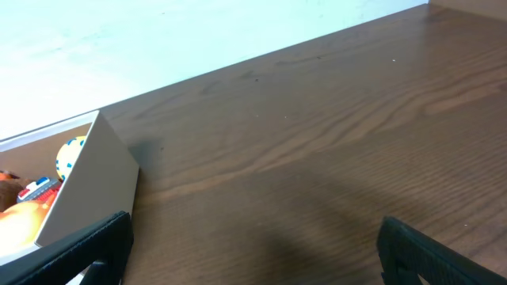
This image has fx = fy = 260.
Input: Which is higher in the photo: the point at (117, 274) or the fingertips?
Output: In the photo, the fingertips appear higher than the point at (117, 274).
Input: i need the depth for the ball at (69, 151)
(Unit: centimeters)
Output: The ball at (69, 151) has a depth from the camera of 29 centimetres.
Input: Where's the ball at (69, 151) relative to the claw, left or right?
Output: The side of the gripper that the ball at (69, 151) is on is the left.
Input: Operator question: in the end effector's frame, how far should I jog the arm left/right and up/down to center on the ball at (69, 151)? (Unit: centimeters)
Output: The in-plane displacement from the gripper axis to the ball at (69, 151) amounts to 21 centimetres to the left and 6 centimetres down.
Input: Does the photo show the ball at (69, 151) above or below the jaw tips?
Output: The ball at (69, 151) appears above the jaw tips in the photo.
